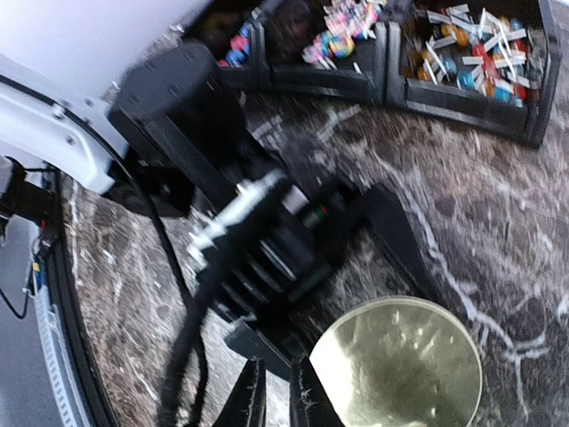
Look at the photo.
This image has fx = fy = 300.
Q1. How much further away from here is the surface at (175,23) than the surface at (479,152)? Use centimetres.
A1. approximately 36.9 centimetres

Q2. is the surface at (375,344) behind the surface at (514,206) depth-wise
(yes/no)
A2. no

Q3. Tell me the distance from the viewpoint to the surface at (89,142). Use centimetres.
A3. approximately 18.2 centimetres

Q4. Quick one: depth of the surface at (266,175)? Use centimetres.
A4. approximately 17.6 centimetres

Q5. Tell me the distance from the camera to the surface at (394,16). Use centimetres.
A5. approximately 17.3 centimetres

